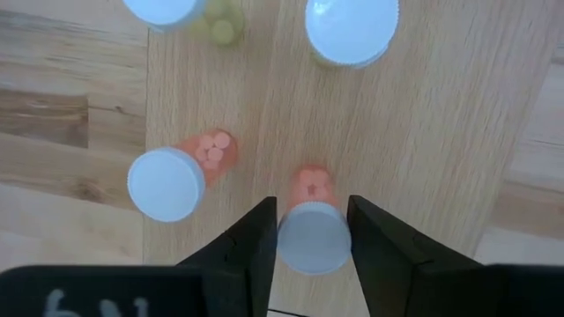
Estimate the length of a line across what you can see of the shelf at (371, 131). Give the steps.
Actual size ≈ 19.5 cm
Edges: (147, 131), (517, 131)
Size in pixels = 517 - 147 = 370 px
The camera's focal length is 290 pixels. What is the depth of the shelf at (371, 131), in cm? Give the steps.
Depth = focal length · actual size / size in pixels = 290 · 19.5 / 370 = 15.3 cm
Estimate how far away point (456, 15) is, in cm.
13.1
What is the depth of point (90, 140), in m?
0.217
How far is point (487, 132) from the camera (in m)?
0.143
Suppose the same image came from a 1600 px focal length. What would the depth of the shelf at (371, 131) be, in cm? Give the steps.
Depth = focal length · actual size / size in pixels = 1600 · 19.5 / 370 = 84.3 cm
